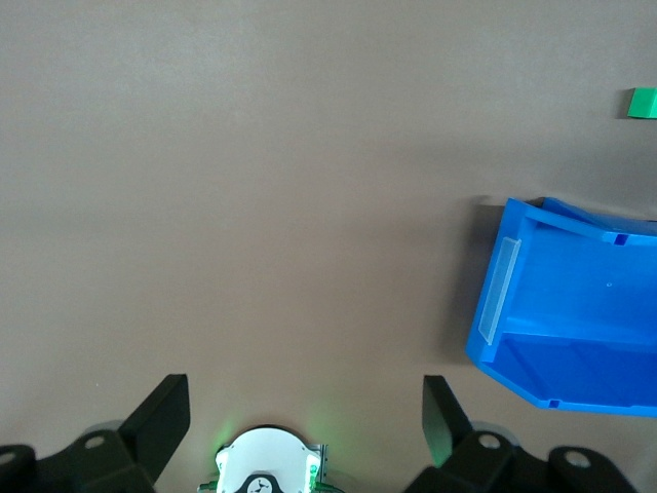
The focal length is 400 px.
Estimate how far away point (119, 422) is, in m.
0.687
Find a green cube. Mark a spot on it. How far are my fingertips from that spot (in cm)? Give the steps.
Where the fingertips would meet: at (306, 401), depth ≈ 16.4 cm
Green cube: at (642, 101), depth ≈ 48.6 cm
Ahead = object depth − fingertip depth = 48.6 − 16.4 = 32.2 cm
Right of the fingertips ≈ 39.3 cm
Down from the fingertips ≈ -24.7 cm
Straight-line distance = √(ahead² + right² + down²) = √(32.2² + 39.3² + (-24.7)²) = 56.5 cm
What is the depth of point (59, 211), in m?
0.551
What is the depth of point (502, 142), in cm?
52.0
